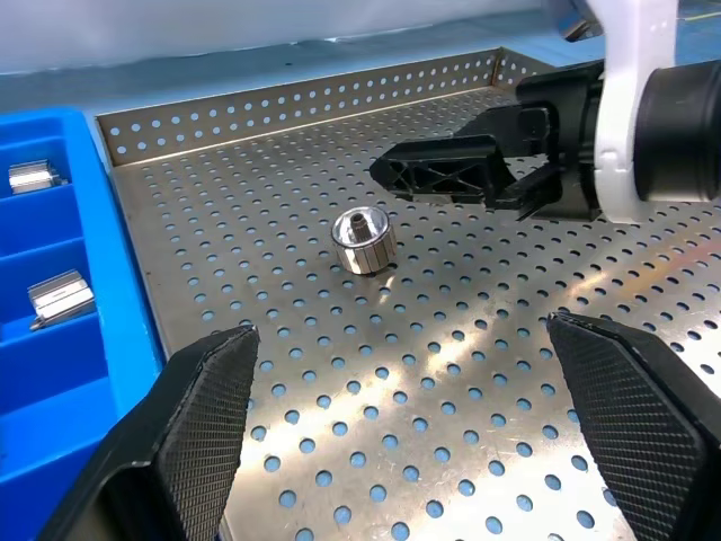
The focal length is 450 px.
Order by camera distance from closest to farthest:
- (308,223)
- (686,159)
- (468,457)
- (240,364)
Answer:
(240,364), (686,159), (468,457), (308,223)

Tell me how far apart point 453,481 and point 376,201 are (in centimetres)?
20.3

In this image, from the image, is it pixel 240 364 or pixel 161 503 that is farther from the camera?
pixel 240 364

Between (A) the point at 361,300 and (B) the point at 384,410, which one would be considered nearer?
(B) the point at 384,410

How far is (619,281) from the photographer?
273mm

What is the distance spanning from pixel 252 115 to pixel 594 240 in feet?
0.94

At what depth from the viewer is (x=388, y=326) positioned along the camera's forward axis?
23.8 cm

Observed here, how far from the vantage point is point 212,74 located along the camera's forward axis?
0.49 m

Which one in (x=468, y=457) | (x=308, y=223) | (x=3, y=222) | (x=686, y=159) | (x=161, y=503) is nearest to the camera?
(x=161, y=503)

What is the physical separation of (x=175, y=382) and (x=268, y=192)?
0.885 ft

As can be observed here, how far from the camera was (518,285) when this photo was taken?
265mm

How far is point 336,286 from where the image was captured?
0.26 metres

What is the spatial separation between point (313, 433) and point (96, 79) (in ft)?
1.53

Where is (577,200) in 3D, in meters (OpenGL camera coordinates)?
(0.083, 0.029, -0.172)

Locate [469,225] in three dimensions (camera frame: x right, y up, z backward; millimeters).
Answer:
(73, 33, -306)

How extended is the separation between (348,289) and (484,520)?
13.5cm

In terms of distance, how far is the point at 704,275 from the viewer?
0.911 ft

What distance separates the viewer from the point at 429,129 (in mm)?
417

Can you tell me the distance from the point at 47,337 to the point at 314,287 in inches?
5.12

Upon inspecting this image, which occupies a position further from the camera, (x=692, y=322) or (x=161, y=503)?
(x=692, y=322)

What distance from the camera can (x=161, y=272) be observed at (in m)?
0.26

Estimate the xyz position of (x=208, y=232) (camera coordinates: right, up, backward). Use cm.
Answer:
(-10.1, 2.7, -29.1)

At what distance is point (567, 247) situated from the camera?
0.962ft
